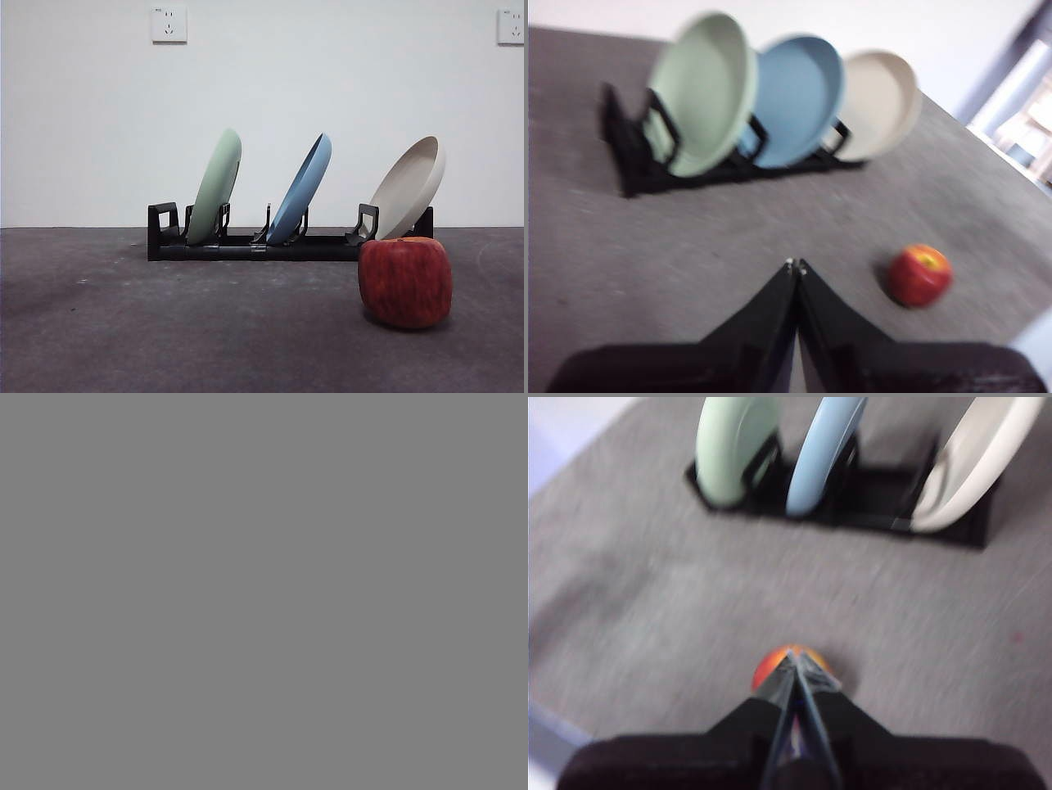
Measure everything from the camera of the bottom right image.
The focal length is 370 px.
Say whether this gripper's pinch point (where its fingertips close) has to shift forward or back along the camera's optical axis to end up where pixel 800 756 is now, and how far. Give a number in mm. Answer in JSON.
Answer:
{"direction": "back", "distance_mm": 25}

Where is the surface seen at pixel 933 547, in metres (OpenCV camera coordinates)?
(0.160, -0.053, 0.434)

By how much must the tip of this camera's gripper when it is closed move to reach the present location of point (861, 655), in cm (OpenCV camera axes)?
(6.7, 3.9, 24.8)

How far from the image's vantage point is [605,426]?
2.962ft

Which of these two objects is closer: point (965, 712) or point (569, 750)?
point (965, 712)

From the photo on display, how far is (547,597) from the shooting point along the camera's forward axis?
574mm

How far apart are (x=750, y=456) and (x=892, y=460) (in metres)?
0.207

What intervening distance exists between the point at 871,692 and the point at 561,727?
360mm

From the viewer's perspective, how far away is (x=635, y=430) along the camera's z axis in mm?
847

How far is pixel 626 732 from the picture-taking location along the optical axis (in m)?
0.405

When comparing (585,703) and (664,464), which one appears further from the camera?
(664,464)

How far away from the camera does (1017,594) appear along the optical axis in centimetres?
37.3

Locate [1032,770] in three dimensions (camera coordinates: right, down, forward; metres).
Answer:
(0.035, 0.027, 0.055)

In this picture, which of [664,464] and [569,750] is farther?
[664,464]

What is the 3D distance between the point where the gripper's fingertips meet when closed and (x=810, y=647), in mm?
271

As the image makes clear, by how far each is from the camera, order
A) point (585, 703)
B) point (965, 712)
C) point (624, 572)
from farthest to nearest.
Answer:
1. point (624, 572)
2. point (585, 703)
3. point (965, 712)

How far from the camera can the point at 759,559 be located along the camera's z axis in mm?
499

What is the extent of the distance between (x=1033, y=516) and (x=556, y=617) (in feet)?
2.105

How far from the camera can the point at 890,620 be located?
0.395 meters

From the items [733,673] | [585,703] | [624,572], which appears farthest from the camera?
[624,572]

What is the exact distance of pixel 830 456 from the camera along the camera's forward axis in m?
0.384

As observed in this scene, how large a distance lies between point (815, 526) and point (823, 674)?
0.410 metres

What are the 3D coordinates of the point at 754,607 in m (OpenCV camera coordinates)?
(-0.052, 0.019, 0.453)

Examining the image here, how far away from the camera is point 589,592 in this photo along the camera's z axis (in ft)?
1.819

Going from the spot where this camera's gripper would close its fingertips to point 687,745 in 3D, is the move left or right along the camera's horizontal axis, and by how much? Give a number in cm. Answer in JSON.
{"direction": "left", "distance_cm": 1.6}

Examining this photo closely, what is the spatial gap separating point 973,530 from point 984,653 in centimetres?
13.9

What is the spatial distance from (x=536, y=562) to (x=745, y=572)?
0.407m
